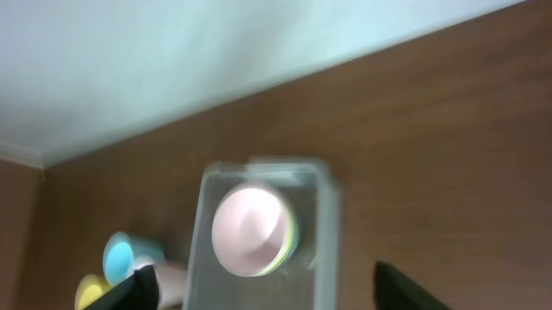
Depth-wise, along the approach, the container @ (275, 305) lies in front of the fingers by 25.2 centimetres.
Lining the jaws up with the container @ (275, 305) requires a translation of 2.2 centimetres to the right and 29.8 centimetres down.
